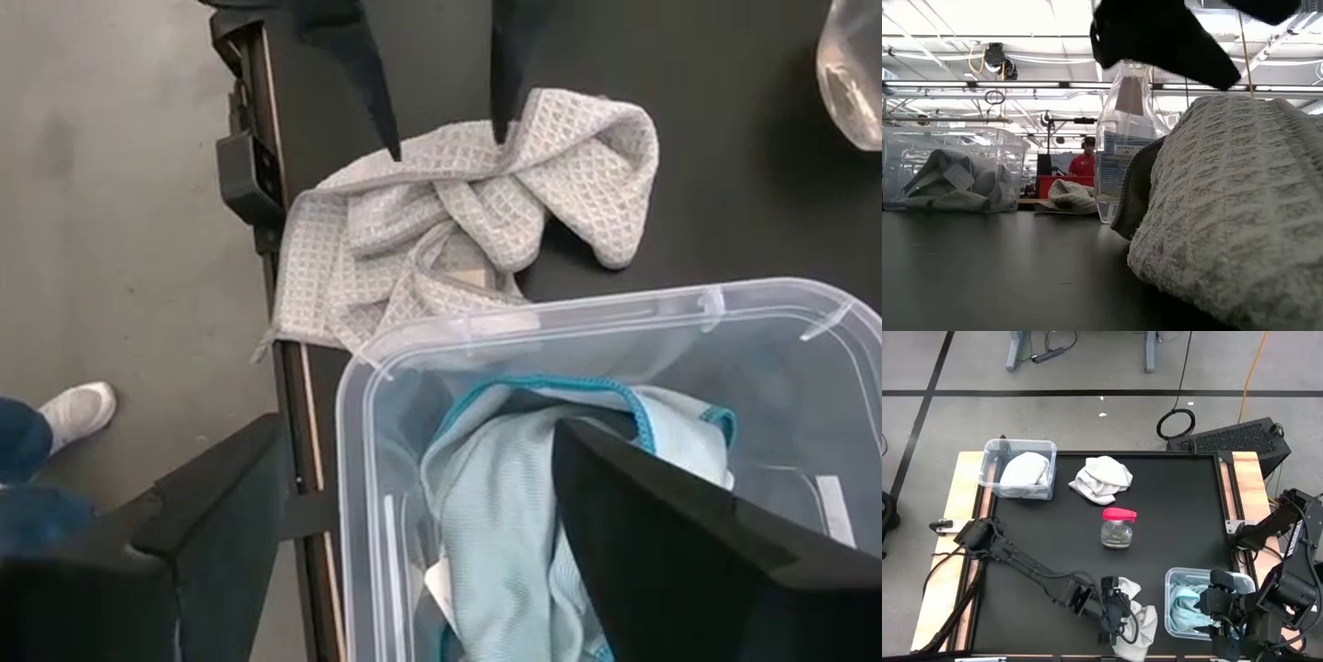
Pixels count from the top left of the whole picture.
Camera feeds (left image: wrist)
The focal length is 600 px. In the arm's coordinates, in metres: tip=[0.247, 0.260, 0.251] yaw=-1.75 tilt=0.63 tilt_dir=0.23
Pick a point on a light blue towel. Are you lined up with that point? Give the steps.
Light blue towel: pixel (515, 497)
Where the gripper would land if lowered vertically: (495, 453)
Gap right in the image ≈ 0.007 m
Gap up in the image ≈ -0.017 m
Image right, in the arm's axes = (cos(yaw), sin(yaw)) = (cos(-1.75), sin(-1.75)) = (-0.178, -0.984)
Image up, in the arm's axes = (-sin(yaw), cos(yaw)) = (0.984, -0.178)
Move = gap right * image right + gap up * image up = 0.007 * (-0.178, -0.984) + (-0.017) * (0.984, -0.178) = (-0.018, -0.004) m
New position = tip + move = (0.247, 0.260) + (-0.018, -0.004) = (0.229, 0.256) m
Length of the move = sqrt((-0.018)^2 + (-0.004)^2) = 0.018 m
Lined up (within 0.02 m)? 0.018 < 0.02, so yes
